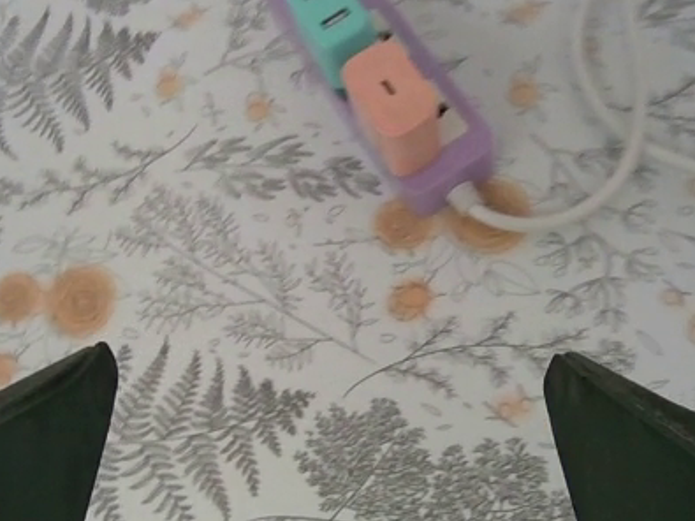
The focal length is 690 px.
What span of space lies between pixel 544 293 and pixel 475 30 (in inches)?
5.69

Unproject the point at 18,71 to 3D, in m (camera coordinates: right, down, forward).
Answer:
(-0.200, -0.115, 0.418)

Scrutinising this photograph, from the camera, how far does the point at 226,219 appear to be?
1.190 feet

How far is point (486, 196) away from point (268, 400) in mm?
145

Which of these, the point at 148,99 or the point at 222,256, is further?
the point at 148,99

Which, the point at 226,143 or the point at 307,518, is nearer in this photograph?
the point at 307,518

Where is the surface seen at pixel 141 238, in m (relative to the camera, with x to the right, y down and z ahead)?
(-0.110, -0.012, 0.369)

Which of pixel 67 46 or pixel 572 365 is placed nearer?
pixel 572 365

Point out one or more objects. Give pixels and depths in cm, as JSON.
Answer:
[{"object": "orange plug", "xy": [395, 104], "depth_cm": 28.1}, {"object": "purple socket strip", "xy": [446, 178], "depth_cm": 31.4}]

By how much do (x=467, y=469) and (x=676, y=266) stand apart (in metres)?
0.131

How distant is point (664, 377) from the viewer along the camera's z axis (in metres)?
0.300

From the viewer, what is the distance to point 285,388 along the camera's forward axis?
33.1 cm

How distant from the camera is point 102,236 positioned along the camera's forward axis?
374mm

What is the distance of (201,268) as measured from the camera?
1.173ft

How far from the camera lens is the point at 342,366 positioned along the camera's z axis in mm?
329

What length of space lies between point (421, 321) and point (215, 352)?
4.07 inches

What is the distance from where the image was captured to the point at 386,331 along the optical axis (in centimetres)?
33.0

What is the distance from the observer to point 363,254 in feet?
1.125
